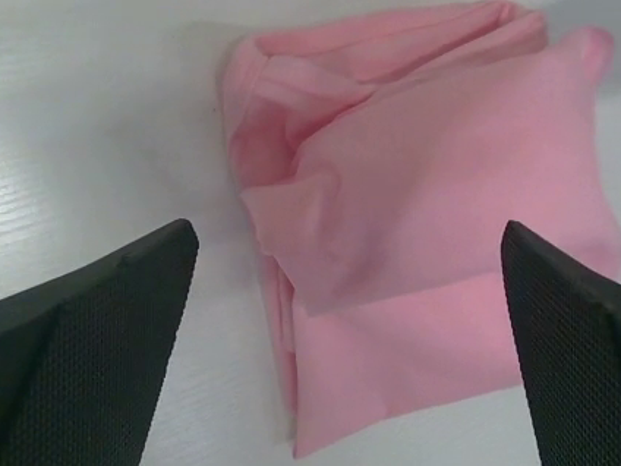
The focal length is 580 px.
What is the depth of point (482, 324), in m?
0.30
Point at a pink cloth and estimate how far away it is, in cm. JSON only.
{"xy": [391, 135], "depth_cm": 24.0}
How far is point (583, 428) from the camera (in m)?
0.09
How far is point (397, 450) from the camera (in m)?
0.33
